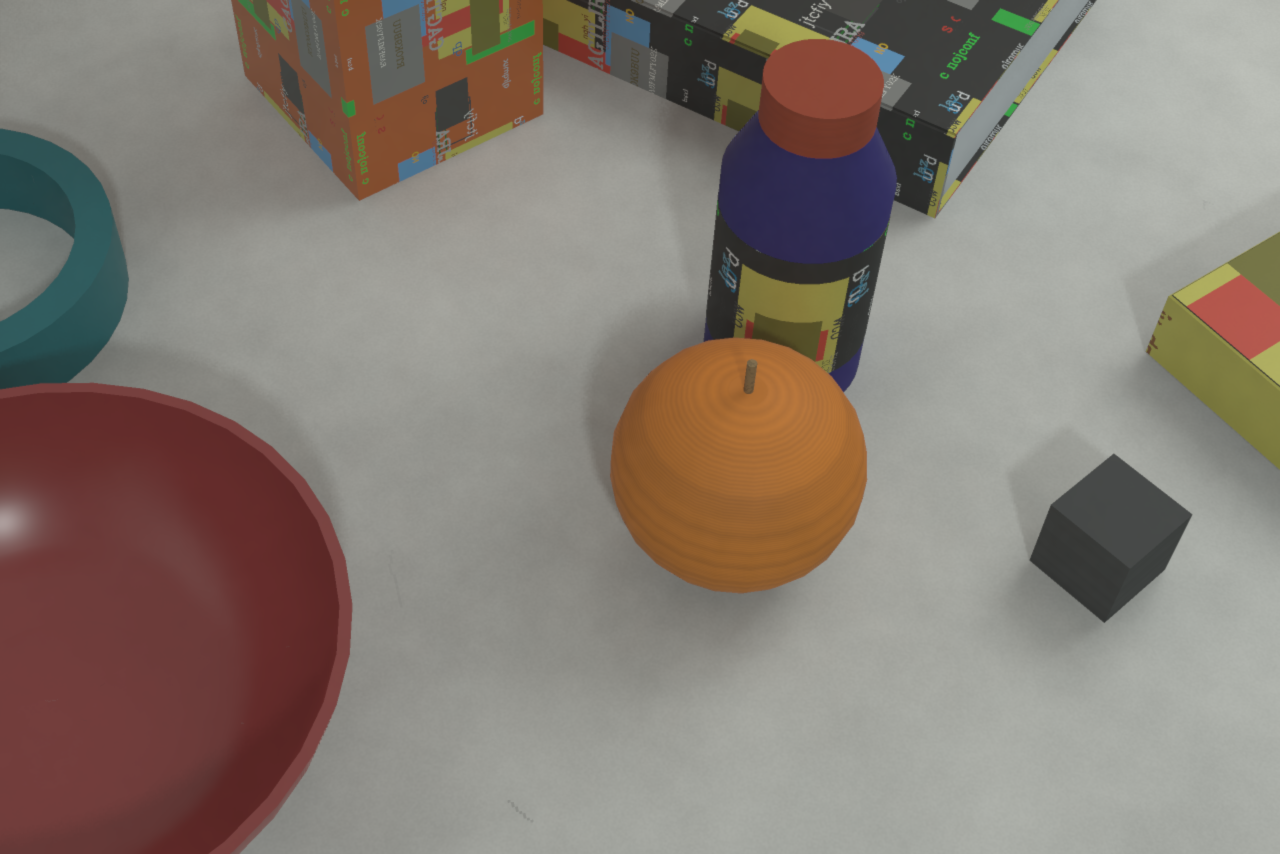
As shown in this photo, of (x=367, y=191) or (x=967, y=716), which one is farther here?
(x=367, y=191)

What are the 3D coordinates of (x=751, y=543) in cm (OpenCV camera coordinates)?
(2.7, 2.8, 41.5)

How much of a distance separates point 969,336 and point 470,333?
0.148 m

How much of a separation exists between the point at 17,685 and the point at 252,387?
0.109 meters

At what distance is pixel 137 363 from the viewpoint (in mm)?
495

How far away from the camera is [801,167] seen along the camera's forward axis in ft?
1.408

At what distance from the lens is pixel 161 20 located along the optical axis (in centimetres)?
58.9

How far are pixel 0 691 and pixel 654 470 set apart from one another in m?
0.170

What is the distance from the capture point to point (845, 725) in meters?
0.432

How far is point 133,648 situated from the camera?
1.421 ft

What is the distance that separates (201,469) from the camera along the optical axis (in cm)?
43.6

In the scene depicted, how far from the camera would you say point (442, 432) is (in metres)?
0.484

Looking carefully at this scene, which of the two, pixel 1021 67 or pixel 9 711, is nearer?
pixel 9 711

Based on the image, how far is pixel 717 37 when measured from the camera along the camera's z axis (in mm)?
542

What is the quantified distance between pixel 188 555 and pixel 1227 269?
0.990ft

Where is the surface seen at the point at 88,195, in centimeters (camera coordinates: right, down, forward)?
(-16.1, -6.8, 50.3)

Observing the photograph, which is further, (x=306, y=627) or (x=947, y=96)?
(x=947, y=96)

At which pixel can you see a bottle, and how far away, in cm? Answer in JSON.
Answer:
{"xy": [804, 209], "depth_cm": 43.4}
